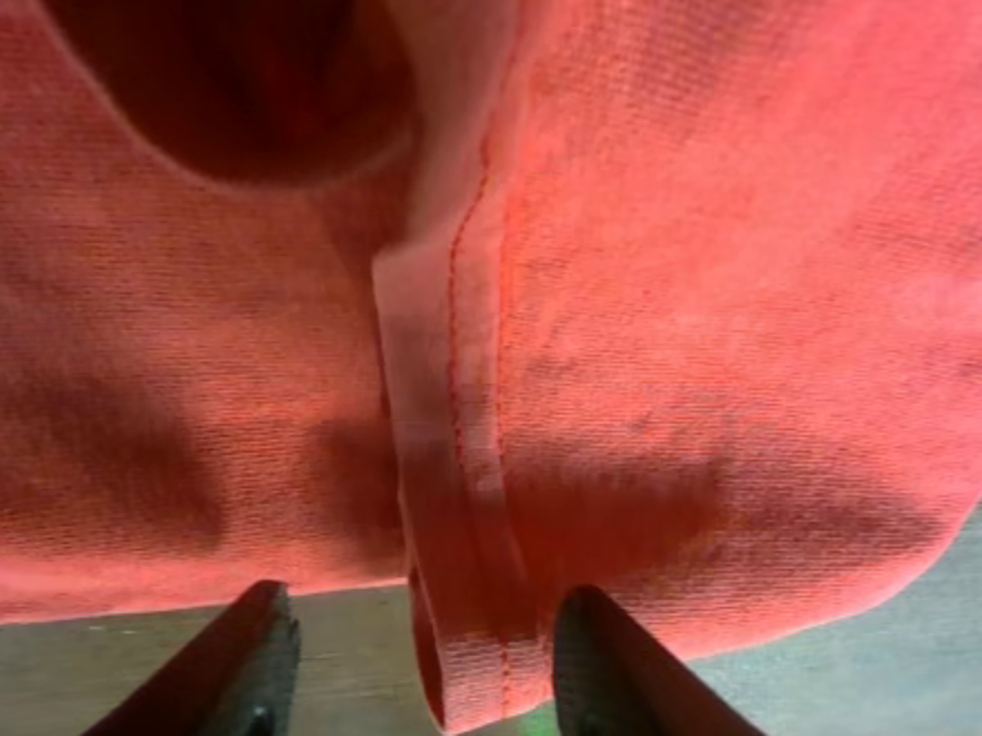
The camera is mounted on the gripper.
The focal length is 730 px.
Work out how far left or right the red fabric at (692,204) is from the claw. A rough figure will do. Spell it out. right by three centimetres
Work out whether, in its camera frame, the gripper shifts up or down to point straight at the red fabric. up
